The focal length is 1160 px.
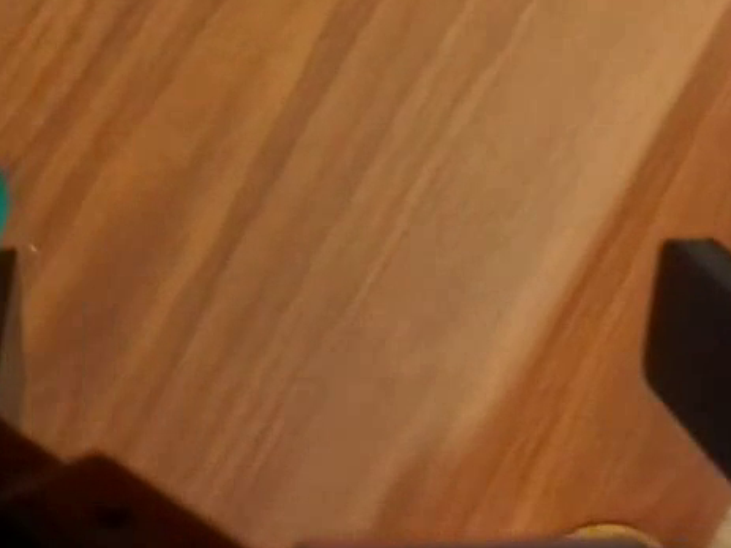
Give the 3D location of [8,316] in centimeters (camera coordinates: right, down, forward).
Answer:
(-4.1, 0.5, 13.1)

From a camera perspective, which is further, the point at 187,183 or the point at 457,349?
the point at 457,349

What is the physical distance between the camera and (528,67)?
0.320 metres

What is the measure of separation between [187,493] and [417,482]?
69mm

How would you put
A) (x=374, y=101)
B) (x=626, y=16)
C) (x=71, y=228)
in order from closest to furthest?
(x=71, y=228)
(x=374, y=101)
(x=626, y=16)

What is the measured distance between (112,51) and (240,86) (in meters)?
0.034

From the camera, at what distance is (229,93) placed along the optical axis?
0.281 m

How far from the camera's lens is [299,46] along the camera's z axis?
0.286 metres

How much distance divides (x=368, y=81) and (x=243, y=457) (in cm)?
10.3

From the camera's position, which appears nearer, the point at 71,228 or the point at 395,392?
the point at 71,228

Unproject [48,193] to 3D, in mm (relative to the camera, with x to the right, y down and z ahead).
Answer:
(-74, -19, 266)

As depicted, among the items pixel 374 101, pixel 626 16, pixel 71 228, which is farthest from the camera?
pixel 626 16

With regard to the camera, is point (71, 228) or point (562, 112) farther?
point (562, 112)

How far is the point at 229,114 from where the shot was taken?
0.926 ft

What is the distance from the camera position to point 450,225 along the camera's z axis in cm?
32.1

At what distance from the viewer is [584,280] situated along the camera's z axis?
348 mm

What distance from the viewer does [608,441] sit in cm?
36.8

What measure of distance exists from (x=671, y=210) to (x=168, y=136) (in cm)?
15.6

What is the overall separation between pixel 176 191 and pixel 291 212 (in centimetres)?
3.2

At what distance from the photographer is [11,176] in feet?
0.854

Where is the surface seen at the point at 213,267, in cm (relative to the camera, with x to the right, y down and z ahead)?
(-3.8, -0.1, 29.1)

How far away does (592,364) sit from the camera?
35.8 cm

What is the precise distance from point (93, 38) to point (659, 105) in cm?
16.5
